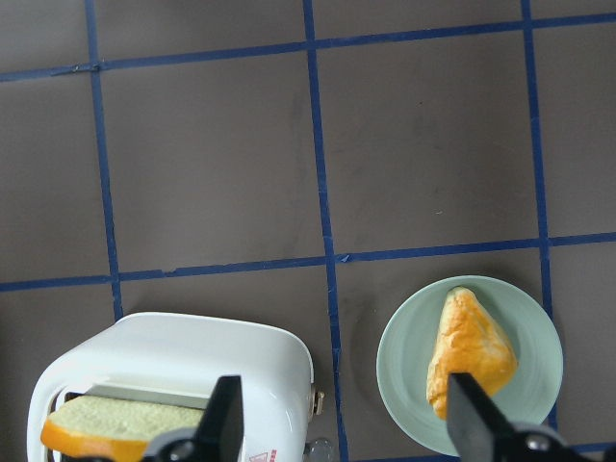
### How far does the surface at <449, 25> lie from the point of view of this shot (mm)? Spell it out.
Four hundred eighty-five millimetres

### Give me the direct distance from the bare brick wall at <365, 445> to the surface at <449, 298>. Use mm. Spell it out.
Bare brick wall not found

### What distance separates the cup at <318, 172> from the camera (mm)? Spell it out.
Cup not visible

